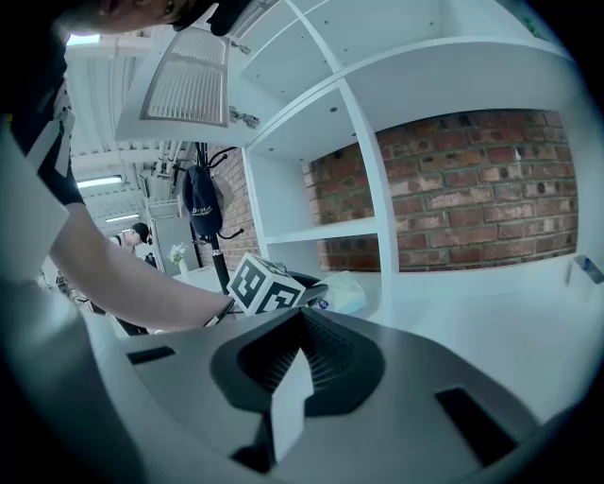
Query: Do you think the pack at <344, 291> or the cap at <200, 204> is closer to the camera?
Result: pack
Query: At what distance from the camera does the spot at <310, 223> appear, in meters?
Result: 0.512
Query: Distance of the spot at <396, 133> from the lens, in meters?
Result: 0.353
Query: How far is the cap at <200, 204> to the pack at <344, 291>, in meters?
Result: 0.573
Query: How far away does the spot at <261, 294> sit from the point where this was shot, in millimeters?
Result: 168
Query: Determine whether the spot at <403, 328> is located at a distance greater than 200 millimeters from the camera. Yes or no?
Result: yes
